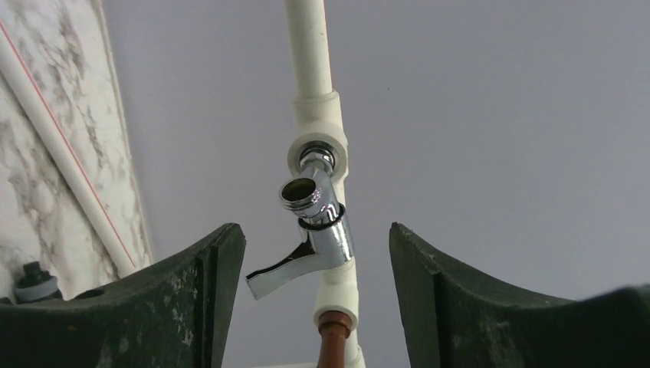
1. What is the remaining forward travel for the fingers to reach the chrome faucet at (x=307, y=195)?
Roughly 0.010 m.
